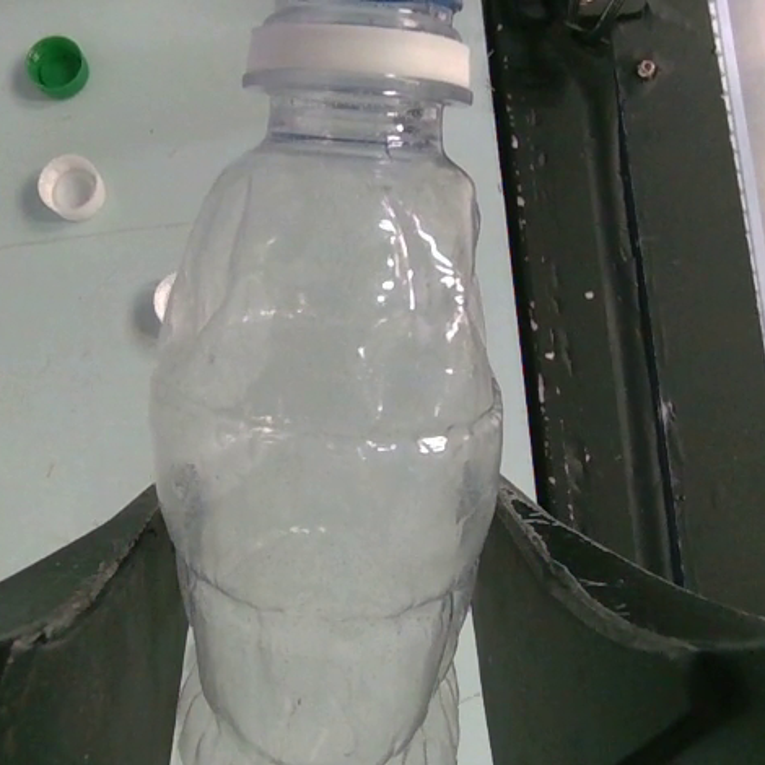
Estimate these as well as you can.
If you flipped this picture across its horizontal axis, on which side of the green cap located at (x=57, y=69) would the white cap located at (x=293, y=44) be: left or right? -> right
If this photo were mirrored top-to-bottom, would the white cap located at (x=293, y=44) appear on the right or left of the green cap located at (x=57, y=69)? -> right
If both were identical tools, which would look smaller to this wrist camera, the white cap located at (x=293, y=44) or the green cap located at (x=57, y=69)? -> the green cap
